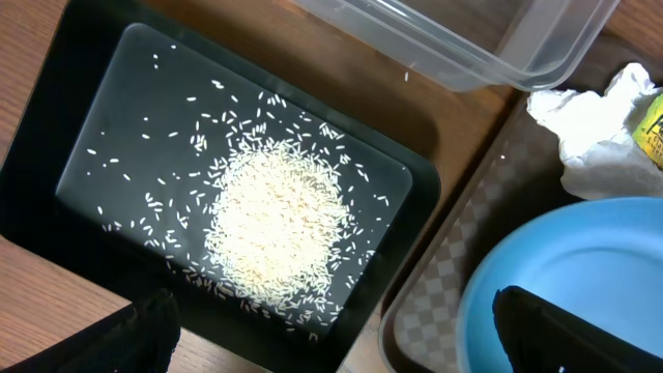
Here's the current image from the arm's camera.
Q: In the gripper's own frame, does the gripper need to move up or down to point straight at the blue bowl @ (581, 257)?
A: down
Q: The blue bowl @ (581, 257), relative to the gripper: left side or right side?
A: right
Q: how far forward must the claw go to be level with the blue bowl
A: around 13.9 cm
